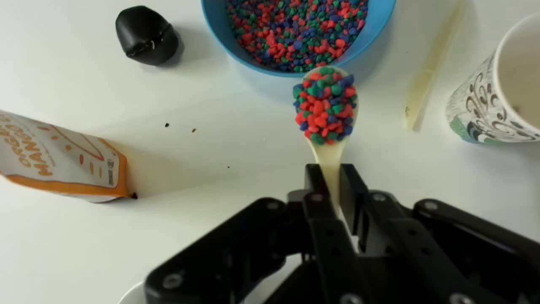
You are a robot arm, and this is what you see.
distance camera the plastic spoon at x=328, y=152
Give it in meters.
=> 0.166 meters
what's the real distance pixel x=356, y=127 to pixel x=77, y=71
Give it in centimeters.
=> 32.5 centimeters
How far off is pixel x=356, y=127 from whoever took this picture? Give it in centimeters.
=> 31.8 centimeters
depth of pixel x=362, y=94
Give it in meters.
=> 0.321 meters
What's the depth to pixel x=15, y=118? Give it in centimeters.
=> 23.7 centimeters
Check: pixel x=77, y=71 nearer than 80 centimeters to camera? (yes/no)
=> yes
